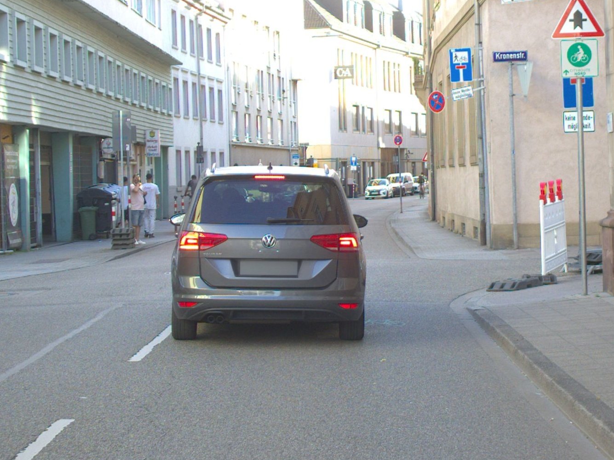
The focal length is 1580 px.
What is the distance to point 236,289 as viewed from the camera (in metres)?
13.6

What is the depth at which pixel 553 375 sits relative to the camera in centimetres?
1156

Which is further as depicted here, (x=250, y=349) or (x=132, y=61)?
(x=132, y=61)

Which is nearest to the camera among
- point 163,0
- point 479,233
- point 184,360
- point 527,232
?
point 184,360

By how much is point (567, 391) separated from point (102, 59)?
1411 inches

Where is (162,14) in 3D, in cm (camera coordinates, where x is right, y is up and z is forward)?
(-570, 845, 6216)

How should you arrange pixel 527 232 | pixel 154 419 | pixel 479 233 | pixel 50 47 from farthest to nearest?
pixel 50 47
pixel 479 233
pixel 527 232
pixel 154 419

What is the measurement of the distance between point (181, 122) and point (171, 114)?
8.18 ft

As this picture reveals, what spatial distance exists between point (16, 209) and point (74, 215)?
301 inches

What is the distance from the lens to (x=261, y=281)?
13659mm

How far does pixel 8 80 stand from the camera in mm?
33699

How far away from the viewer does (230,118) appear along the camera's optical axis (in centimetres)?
7748

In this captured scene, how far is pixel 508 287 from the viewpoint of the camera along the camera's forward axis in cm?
2030

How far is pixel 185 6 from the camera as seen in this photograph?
6728 cm

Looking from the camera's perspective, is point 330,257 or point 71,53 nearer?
point 330,257

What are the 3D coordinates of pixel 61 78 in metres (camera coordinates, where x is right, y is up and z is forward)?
(-6.16, 3.78, 39.49)

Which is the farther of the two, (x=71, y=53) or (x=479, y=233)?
(x=71, y=53)

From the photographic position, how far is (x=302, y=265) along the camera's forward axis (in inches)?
538

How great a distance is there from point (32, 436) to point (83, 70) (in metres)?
33.7

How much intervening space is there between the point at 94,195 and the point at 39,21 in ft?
28.1

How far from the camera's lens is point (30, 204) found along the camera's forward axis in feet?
122

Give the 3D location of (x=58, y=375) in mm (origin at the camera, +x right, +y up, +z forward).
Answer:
(-1916, -1117, 12185)

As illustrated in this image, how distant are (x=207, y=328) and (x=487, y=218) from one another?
2020 cm
